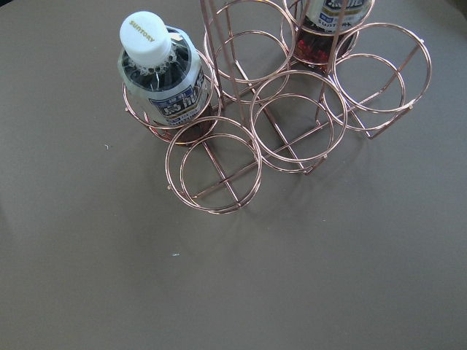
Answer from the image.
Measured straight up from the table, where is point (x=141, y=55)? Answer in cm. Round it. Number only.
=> 21
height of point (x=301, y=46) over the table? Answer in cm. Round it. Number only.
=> 7
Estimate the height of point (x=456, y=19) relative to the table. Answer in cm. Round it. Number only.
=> 0
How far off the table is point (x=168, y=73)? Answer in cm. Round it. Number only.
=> 18
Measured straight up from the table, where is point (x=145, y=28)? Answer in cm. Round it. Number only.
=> 22
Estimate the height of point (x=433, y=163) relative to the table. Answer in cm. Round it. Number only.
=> 0
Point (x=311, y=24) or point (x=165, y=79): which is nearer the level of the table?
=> point (x=311, y=24)
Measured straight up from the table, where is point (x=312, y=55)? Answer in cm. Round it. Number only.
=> 6
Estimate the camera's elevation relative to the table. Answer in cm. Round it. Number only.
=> 41
